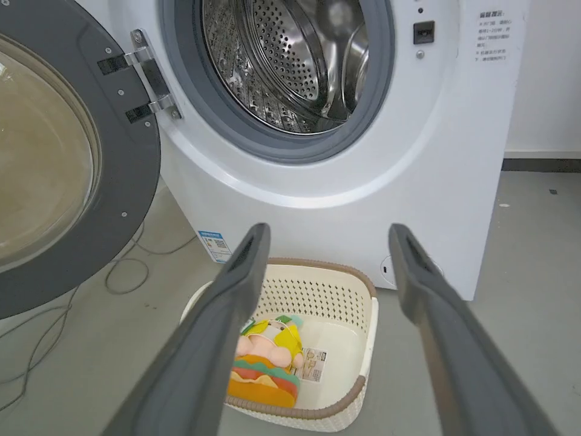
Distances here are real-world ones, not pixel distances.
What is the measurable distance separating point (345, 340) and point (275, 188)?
1.031ft

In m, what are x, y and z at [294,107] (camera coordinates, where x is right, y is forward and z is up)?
(0.011, 0.798, 0.298)

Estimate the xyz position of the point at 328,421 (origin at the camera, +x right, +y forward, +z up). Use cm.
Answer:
(4.8, 36.9, -25.6)

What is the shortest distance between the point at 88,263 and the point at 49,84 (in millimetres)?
266

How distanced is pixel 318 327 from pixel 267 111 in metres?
0.521

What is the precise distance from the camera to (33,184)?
16.81 inches

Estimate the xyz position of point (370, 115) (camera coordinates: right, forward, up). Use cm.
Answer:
(10.8, 38.9, 13.8)

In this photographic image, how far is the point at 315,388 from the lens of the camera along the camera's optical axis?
0.501 meters

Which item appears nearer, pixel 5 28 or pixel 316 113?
pixel 5 28

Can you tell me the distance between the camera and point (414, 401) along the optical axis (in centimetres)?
44.7

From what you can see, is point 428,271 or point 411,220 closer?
point 428,271

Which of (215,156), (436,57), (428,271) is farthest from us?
(215,156)

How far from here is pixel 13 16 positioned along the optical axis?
0.353 metres

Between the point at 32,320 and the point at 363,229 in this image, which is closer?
the point at 363,229

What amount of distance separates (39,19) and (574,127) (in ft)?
3.478

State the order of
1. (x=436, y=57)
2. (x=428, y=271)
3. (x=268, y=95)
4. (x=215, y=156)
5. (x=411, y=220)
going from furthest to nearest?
(x=268, y=95) > (x=215, y=156) > (x=411, y=220) > (x=436, y=57) > (x=428, y=271)

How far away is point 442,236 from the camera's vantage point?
0.446 metres

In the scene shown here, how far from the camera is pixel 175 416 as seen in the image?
5.5cm

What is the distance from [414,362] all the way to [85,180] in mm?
595

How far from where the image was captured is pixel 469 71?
0.294 metres

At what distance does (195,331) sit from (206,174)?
0.531 metres

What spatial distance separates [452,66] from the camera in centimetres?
30.4

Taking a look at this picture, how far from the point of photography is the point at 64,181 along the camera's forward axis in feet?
1.464
